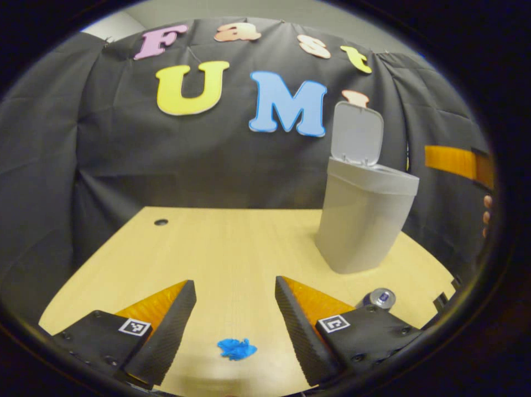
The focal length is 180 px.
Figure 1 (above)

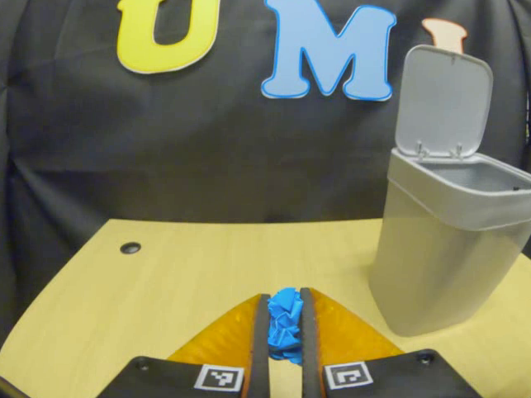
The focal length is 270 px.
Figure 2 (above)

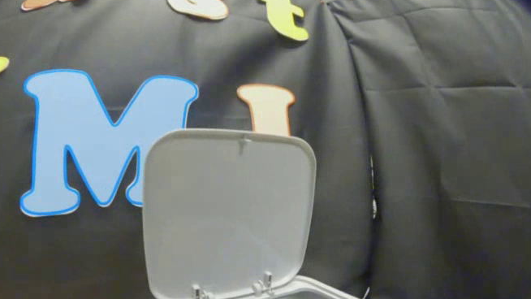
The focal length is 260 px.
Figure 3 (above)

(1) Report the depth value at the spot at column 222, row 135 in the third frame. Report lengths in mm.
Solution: 240 mm
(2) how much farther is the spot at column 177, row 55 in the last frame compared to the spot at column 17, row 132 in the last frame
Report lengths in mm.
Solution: 224 mm
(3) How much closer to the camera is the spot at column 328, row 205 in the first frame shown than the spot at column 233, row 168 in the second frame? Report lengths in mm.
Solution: 205 mm
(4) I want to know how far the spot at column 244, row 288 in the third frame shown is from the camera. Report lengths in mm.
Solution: 246 mm
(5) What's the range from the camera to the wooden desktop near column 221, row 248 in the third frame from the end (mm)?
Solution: 486 mm
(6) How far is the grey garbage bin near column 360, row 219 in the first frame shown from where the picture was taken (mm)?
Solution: 362 mm
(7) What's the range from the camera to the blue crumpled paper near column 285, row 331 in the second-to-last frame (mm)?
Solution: 104 mm
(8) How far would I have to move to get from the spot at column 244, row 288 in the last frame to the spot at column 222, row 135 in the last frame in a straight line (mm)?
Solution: 189 mm
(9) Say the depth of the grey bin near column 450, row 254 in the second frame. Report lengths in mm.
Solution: 260 mm
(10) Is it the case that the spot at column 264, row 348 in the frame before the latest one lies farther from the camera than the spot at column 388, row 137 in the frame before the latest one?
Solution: nope
